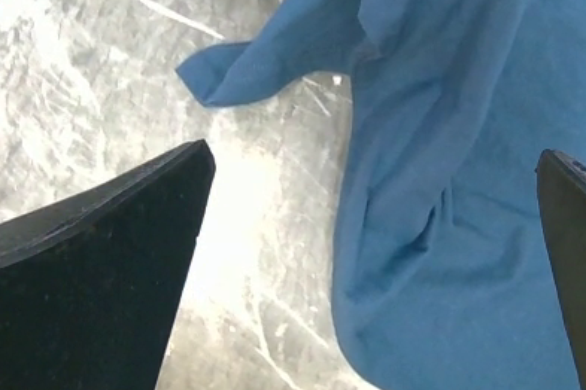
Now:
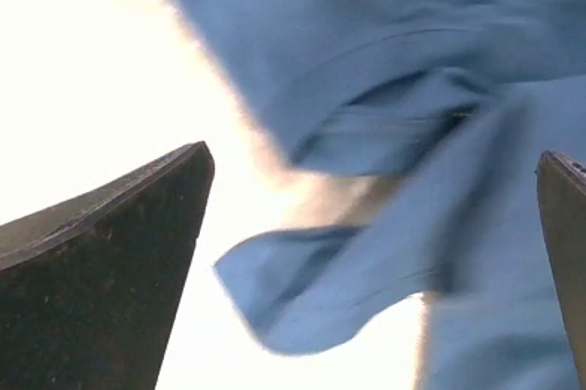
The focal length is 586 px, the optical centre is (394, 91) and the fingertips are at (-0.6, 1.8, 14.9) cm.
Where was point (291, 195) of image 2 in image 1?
[233, 15]
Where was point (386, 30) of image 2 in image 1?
out of view
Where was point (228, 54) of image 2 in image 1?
out of view
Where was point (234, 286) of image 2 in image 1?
[190, 78]
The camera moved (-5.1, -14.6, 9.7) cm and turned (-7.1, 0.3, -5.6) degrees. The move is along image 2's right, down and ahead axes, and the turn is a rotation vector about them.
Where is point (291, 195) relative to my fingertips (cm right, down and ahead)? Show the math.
In image 1: (233, 15)
Lens distortion: small
Without the rotation = (233, 15) rotated by (7.1, -0.3, 5.6) degrees = (237, -77)
Disparity in y = -77 - 195 = -272 px
Pixels from centre = -77 - 91 = -168 px
Depth = (focal length * move down - pixels from centre * move ahead) / disparity = (586 * (-14.6) - (-168) * 9.7) / (-272) = (-8555.6 - (-1629.6)) / (-272) = -6926 / (-272) = 25.5 cm
Right of the camera = (x - centre x) * depth / focal length = (291 - 394) * 25.5 / 586 = -4.5 cm
Down from the camera = (y - centre y) * depth / focal length = (195 - 91) * 25.5 / 586 = 4.5 cm
From the fingertips = (right, down, depth) - fingertips = (-4.5, 4.5, 25.5) - (-0.6, 1.8, 14.9) = (-3.9, 2.7, 10.6) cm
Between the fingers? no
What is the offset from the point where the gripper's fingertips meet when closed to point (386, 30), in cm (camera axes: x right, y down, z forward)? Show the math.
In image 1: out of view, so can't triangulate
Estimated depth: about 25.1 cm
Right of the camera = (x - centre x) * depth / focal length = (386 - 394) * 25.1 / 586 = -0.3 cm
Down from the camera = (y - centre y) * depth / focal length = (30 - 91) * 25.1 / 586 = -2.6 cm
From the fingertips = (right, down, depth) - fingertips = (-0.3, -2.6, 25.1) - (-0.6, 1.8, 14.9) = (0.3, -4.4, 10.2) cm
Between the fingers? no
